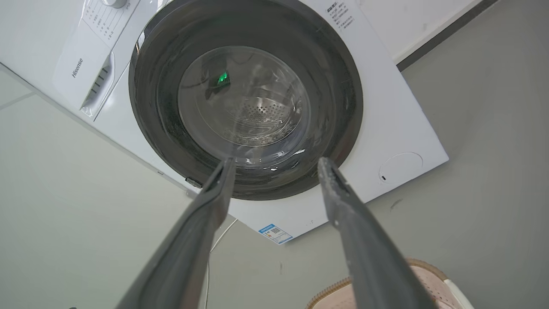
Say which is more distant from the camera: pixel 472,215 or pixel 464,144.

pixel 464,144

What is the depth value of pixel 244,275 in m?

0.90 m

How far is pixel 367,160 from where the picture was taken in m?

0.56 m

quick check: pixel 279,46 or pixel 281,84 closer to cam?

pixel 279,46

